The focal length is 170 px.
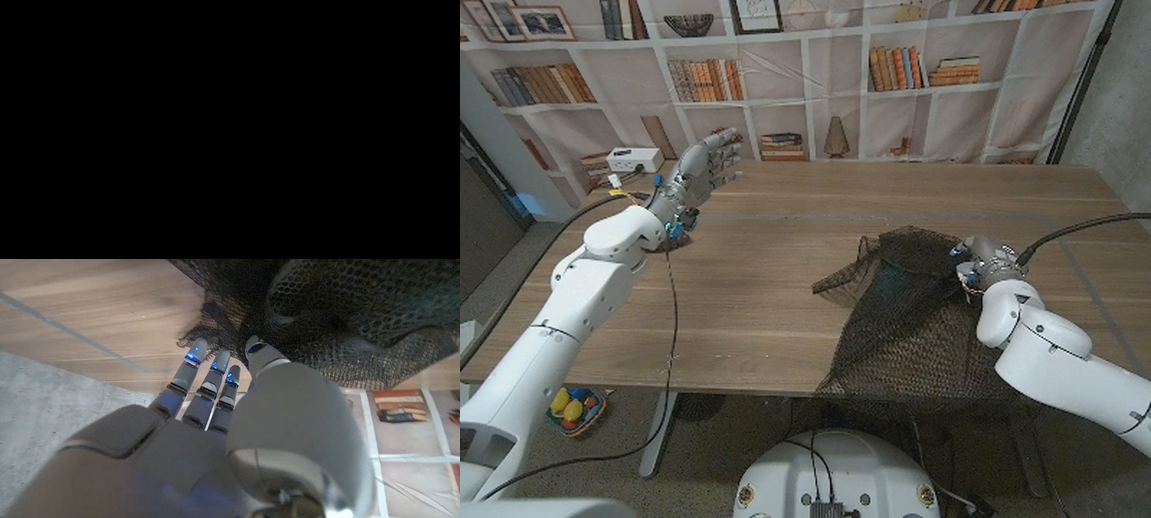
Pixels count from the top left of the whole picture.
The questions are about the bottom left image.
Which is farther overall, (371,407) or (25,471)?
(371,407)

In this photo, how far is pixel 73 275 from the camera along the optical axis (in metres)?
0.174

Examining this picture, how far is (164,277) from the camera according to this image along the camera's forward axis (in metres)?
0.174

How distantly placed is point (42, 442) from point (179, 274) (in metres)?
0.536

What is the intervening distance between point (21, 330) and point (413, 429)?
0.923 meters

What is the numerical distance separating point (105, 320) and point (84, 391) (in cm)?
39.8

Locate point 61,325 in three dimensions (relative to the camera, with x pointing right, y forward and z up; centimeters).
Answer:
(-25.7, 25.9, 8.9)

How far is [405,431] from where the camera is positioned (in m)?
0.516

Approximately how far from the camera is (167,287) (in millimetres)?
186

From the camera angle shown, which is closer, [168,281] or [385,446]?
[168,281]

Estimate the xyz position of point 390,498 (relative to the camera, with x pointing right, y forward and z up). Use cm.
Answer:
(44.9, 48.8, -28.5)

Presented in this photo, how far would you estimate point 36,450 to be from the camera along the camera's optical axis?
15.96 inches

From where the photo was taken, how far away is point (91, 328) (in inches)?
10.34

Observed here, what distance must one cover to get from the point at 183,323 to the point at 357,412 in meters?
0.584

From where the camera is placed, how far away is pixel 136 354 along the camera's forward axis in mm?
349

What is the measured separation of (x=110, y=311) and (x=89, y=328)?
0.072 meters

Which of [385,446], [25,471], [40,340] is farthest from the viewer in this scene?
[385,446]

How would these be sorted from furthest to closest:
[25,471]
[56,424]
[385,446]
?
[385,446]
[56,424]
[25,471]

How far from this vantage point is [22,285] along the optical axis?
187 mm

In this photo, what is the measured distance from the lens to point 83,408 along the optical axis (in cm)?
51.1

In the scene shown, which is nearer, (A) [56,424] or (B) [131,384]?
(A) [56,424]

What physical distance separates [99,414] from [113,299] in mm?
483

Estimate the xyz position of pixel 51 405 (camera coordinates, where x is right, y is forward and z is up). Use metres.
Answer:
(-0.465, 0.439, -0.040)
